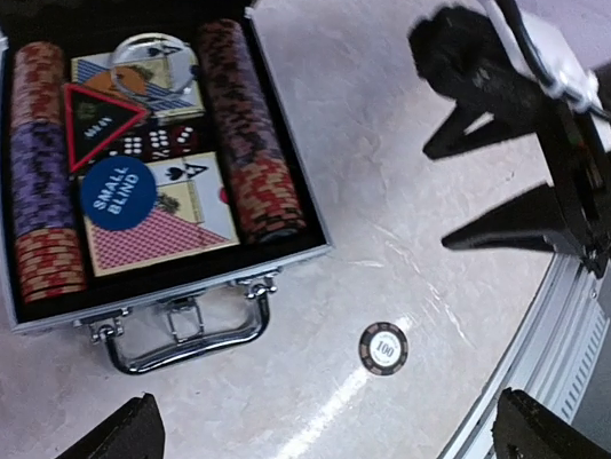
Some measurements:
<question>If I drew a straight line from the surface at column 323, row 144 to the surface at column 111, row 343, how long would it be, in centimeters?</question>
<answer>21.7 cm</answer>
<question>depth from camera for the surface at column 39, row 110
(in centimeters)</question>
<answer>20.7 cm</answer>
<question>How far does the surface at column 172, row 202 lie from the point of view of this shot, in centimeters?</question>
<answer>23.9 cm</answer>
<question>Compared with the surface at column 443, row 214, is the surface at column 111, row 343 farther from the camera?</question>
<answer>no</answer>
